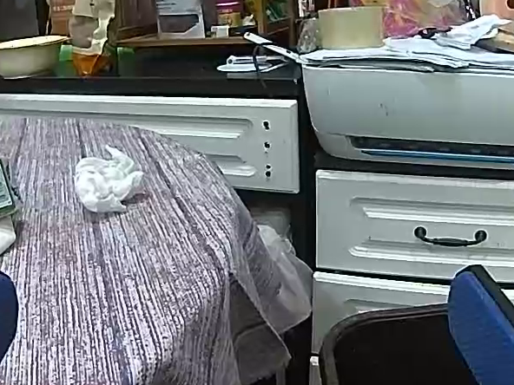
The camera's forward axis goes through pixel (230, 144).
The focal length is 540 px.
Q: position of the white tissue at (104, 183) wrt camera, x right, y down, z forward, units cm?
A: [-11.2, 5.0, 44.9]
